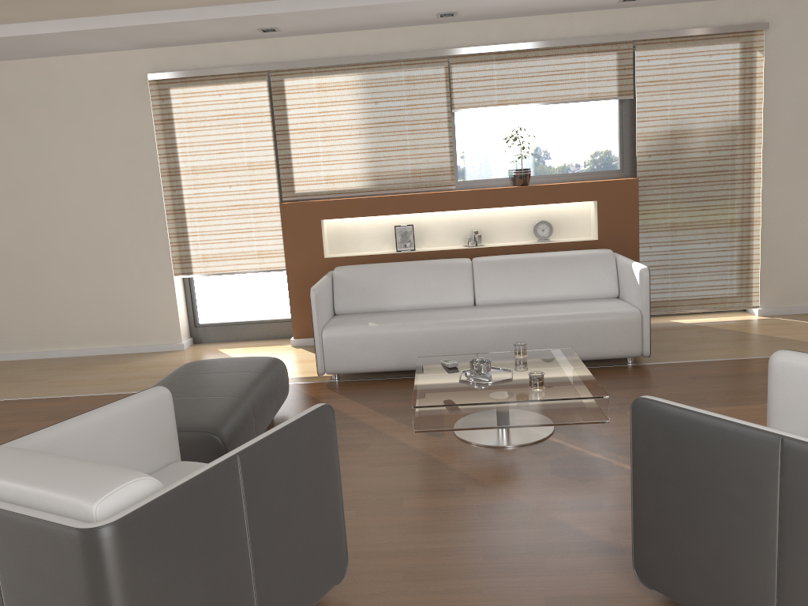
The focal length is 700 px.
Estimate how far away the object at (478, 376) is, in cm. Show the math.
Edges: (462, 372), (491, 377)
Physical size ≈ 15.1 cm
Size in the image = √((491 - 462)² + (377 - 372)²) = 29 px
Distance from the camera = focal length · physical size / size in the image = 700 · 15.1 / 29 = 364.5 cm
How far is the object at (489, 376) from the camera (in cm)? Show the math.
Edges: (459, 378), (513, 374)
Physical size ≈ 27.8 cm
Size in the image = √((513 - 459)² + (378 - 374)²) = 54 px
Distance from the camera = focal length · physical size / size in the image = 700 · 27.8 / 54 = 360.4 cm
